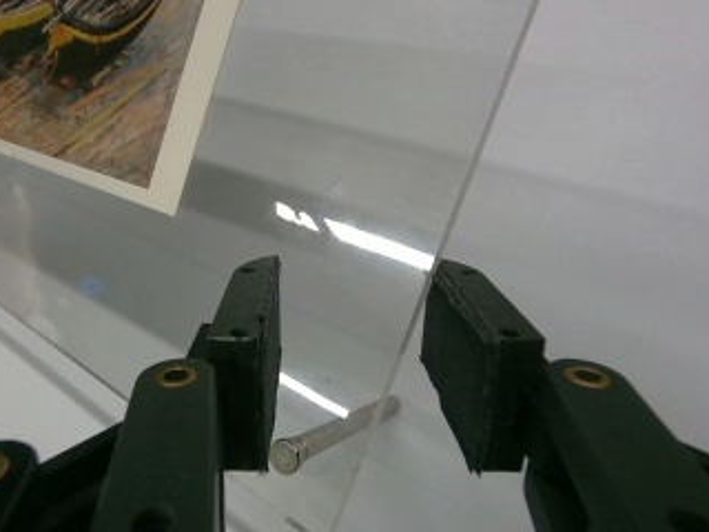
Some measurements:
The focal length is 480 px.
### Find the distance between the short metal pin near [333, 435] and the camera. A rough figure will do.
The camera is 16 centimeters from the short metal pin near [333, 435].

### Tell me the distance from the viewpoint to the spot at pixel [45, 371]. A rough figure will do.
The depth is 19 centimeters.

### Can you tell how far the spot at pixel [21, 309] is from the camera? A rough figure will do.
Looks like 21 centimeters.

